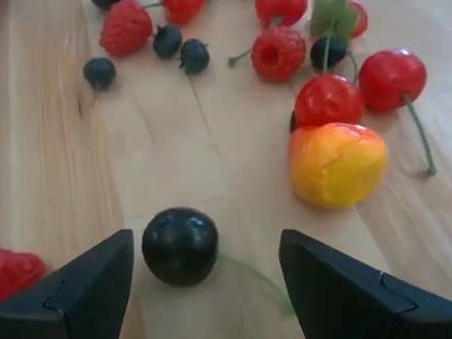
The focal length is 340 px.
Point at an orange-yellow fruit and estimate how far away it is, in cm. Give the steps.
Pixel: (337, 151)
Endpoints: (338, 123), (338, 209)
Span in pixels = 209 − 123 = 86 px
True span ≈ 2.9 cm
Distance = focal length × true span / span in pixels = 340 × 2.9 / 86 = 11.5 cm
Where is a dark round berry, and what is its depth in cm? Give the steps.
Pixel: (98, 68)
Endpoints: (88, 61), (110, 83)
Span in pixels = √((110 − 88)² + (83 − 61)²) = 31 px
True span ≈ 1.4 cm
Distance = focal length × true span / span in pixels = 340 × 1.4 / 31 = 15.4 cm
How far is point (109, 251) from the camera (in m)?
0.085
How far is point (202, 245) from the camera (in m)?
0.102
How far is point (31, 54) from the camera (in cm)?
17.7
